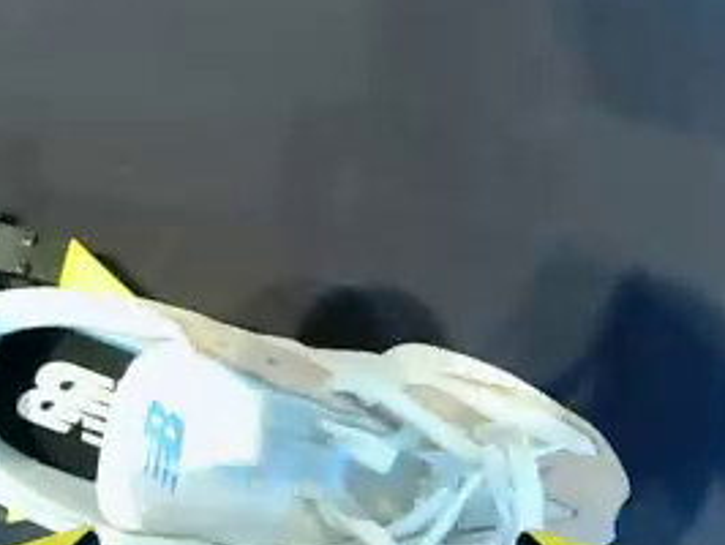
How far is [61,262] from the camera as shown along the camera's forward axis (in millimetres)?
208

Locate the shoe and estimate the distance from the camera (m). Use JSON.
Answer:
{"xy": [273, 450], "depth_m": 0.172}

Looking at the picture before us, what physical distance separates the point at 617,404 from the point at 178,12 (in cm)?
30.9

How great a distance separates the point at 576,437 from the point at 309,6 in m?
0.244

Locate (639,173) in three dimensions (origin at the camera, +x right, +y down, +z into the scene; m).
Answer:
(0.154, -0.058, 0.290)

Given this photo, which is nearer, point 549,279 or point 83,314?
point 83,314

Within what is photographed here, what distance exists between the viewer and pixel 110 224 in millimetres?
257

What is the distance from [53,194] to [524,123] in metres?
0.242

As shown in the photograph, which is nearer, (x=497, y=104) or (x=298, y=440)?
(x=298, y=440)

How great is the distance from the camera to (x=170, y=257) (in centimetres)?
25.8

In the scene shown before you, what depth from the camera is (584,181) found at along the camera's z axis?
285 mm

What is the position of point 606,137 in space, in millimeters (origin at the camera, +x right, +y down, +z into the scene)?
(134, -76, 290)

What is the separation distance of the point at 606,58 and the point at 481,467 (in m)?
0.250

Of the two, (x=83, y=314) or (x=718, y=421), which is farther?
(x=718, y=421)

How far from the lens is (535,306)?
27.4 cm

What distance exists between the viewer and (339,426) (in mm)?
167

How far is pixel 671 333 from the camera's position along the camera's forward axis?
0.922 ft

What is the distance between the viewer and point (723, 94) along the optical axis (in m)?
0.306
